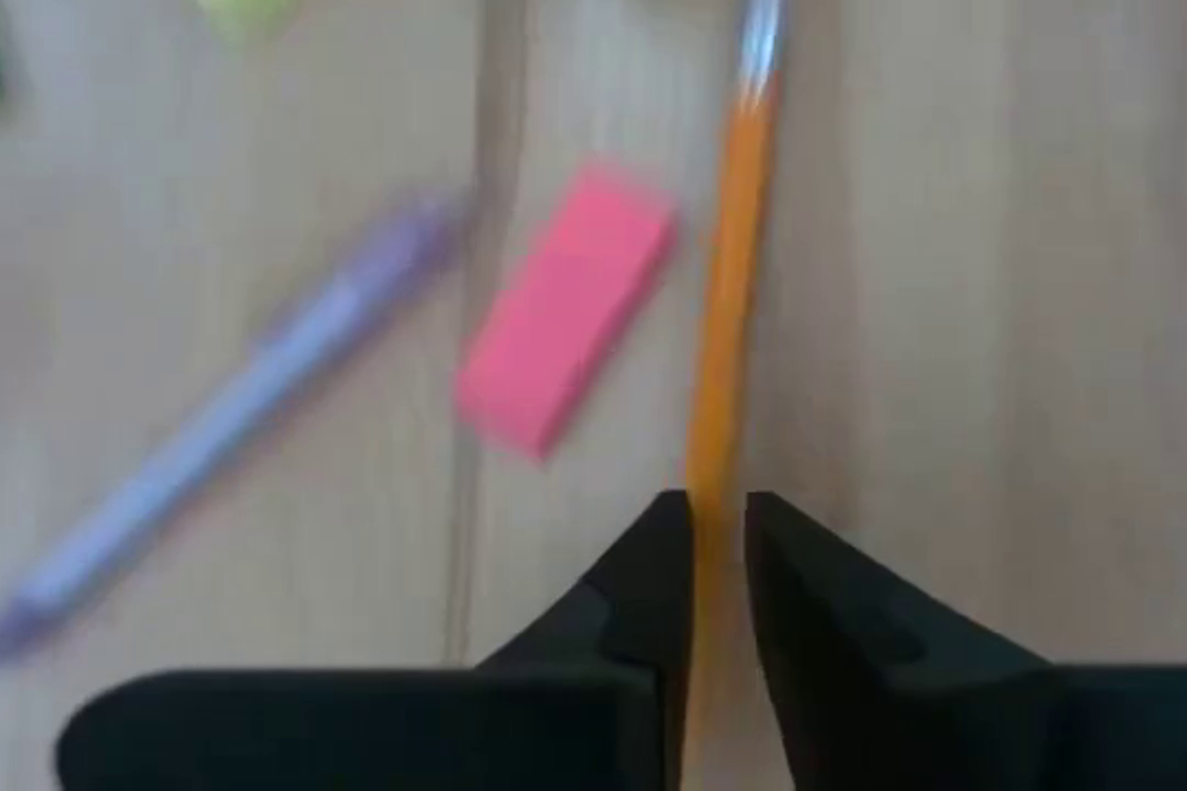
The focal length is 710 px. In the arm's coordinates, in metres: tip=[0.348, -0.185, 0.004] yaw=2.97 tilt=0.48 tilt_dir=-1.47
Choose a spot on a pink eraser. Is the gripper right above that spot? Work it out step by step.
Pink eraser: at (566, 304)
Spot straight below the gripper: (725, 522)
Error right in the image: about -0.027 m
Error up in the image: about 0.038 m
Image right, in the arm's axes = (cos(yaw), sin(yaw)) = (cos(2.97), sin(2.97)) = (-0.985, 0.171)
Image up, in the arm's axes = (-sin(yaw), cos(yaw)) = (-0.171, -0.985)
Move = error right * image right + error up * image up = -0.027 * (-0.985, 0.171) + 0.038 * (-0.171, -0.985) = (0.020, -0.042) m
New position = tip + move = (0.348, -0.185) + (0.020, -0.042) = (0.368, -0.227) m
Distance to move = sqrt(0.020^2 + (-0.042)^2) = 0.047 m
Lined up (within 0.02 m)? 0.047 >= 0.02, so no
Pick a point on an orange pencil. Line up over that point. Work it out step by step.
Orange pencil: at (722, 330)
Spot straight below the gripper: (725, 522)
Error right in the image: about 0.000 m
Error up in the image: about 0.033 m
Image right, in the arm's axes = (cos(yaw), sin(yaw)) = (cos(2.97), sin(2.97)) = (-0.985, 0.171)
Image up, in the arm's axes = (-sin(yaw), cos(yaw)) = (-0.171, -0.985)
Move = error right * image right + error up * image up = 0.000 * (-0.985, 0.171) + 0.033 * (-0.171, -0.985) = (-0.006, -0.033) m
New position = tip + move = (0.348, -0.185) + (-0.006, -0.033) = (0.342, -0.218) m
Distance to move = sqrt((-0.006)^2 + (-0.033)^2) = 0.034 m
Lined up before the move (within 0.02 m)? 0.034 >= 0.02, so no
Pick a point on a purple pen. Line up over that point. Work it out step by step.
Purple pen: at (236, 429)
Spot straight below the gripper: (725, 522)
Error right in the image: about -0.091 m
Error up in the image: about 0.018 m
Image right, in the arm's axes = (cos(yaw), sin(yaw)) = (cos(2.97), sin(2.97)) = (-0.985, 0.171)
Image up, in the arm's axes = (-sin(yaw), cos(yaw)) = (-0.171, -0.985)
Move = error right * image right + error up * image up = -0.091 * (-0.985, 0.171) + 0.018 * (-0.171, -0.985) = (0.087, -0.033) m
New position = tip + move = (0.348, -0.185) + (0.087, -0.033) = (0.435, -0.218) m
Distance to move = sqrt(0.087^2 + (-0.033)^2) = 0.093 m
Lined up before the move (within 0.02 m)? 0.093 >= 0.02, so no
